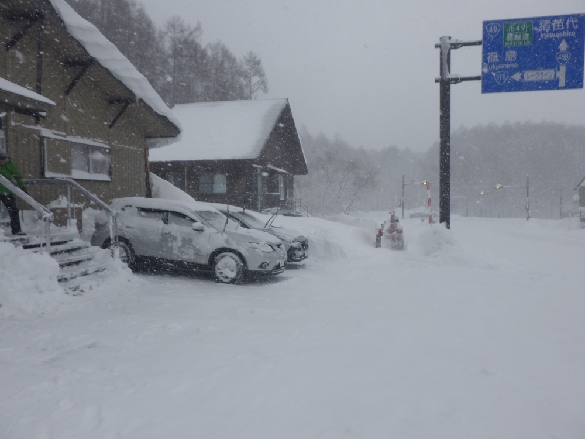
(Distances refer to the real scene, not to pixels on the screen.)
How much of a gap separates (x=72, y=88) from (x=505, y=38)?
11488 millimetres

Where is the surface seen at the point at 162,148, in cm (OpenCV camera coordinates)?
(-776, -420, 2364)

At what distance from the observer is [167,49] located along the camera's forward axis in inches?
1463

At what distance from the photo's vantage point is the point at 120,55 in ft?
34.4

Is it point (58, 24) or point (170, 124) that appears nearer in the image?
point (58, 24)

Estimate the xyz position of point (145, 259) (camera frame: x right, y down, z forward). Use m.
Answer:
(-3.23, 0.88, 8.72)

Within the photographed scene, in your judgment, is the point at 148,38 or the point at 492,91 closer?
the point at 492,91

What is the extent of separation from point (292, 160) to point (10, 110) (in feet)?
69.9

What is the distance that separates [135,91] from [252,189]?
11975mm

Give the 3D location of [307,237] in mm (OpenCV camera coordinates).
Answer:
(450, 538, 11961)

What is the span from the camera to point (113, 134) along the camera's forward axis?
12391 mm

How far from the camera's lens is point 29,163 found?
372 inches

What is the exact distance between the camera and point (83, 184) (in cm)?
1113

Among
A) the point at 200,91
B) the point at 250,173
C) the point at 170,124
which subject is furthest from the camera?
the point at 200,91

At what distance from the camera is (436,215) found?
155ft

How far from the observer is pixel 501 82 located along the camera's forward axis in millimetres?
10375

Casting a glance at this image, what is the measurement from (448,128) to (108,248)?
31.2ft

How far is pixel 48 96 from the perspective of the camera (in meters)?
9.85

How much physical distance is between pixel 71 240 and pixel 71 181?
1.24 metres

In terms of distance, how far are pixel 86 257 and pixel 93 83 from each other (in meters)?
6.02

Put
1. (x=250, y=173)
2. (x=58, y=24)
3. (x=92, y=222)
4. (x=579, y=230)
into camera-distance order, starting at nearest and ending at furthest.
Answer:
(x=58, y=24)
(x=92, y=222)
(x=250, y=173)
(x=579, y=230)

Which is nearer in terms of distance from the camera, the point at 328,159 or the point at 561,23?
the point at 561,23

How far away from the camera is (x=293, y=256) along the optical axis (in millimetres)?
10062
